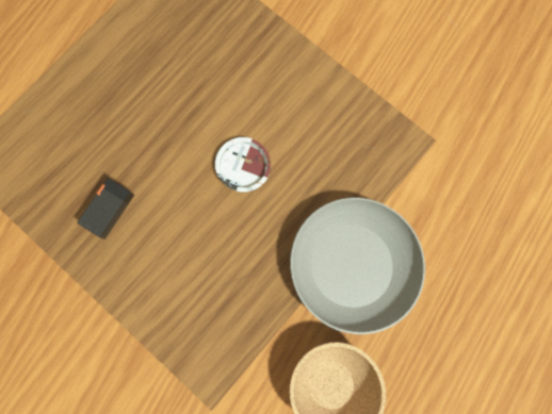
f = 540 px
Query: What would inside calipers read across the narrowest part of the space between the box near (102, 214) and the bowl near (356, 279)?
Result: 16 cm
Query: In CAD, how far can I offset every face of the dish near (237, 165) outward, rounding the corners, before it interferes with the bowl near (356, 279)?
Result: 6 cm
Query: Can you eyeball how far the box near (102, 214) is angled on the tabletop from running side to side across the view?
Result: 59 deg
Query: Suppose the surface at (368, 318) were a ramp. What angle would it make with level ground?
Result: 45 deg
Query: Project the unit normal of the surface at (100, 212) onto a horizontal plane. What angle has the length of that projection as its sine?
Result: 0 deg
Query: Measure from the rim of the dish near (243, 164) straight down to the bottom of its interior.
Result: 1 cm
